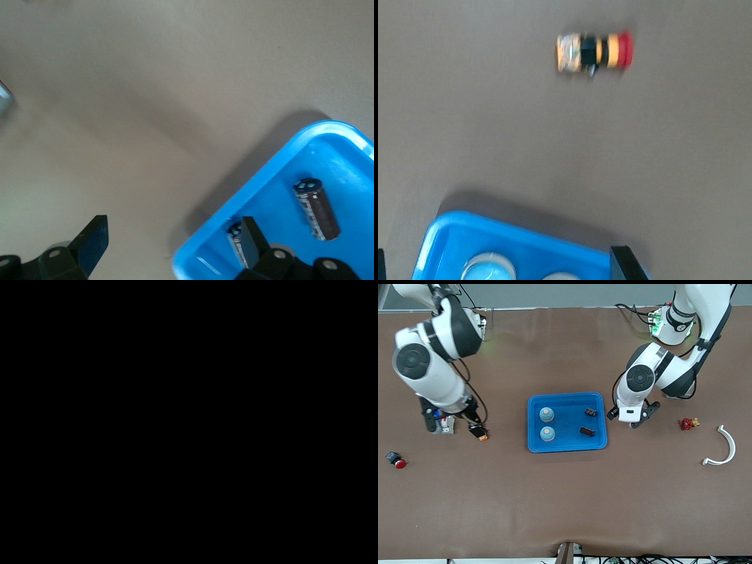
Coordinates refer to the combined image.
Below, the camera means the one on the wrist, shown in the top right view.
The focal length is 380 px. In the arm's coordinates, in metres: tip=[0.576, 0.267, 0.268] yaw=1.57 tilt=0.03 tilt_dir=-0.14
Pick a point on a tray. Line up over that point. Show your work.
Tray: pixel (436, 248)
Spot straight below the gripper: (512, 134)
Gap right in the picture ≈ -0.084 m
Gap up in the picture ≈ -0.123 m
Picture right, in the arm's axes = (cos(yaw), sin(yaw)) = (cos(1.57), sin(1.57)) = (0.001, 1.000)
Picture up, in the arm's axes = (-sin(yaw), cos(yaw)) = (-1.000, 0.001)
Move = gap right · picture right + gap up · picture up = -0.084 · (0.001, 1.000) + (-0.123) · (-1.000, 0.001) = (0.123, -0.084) m
Target = tip + move = (0.576, 0.267) + (0.123, -0.084) = (0.699, 0.183) m
Distance to move = √(0.123² + (-0.084)²) = 0.149 m
Lined up before the move (within 0.02 m)? 0.149 ≥ 0.02, so no
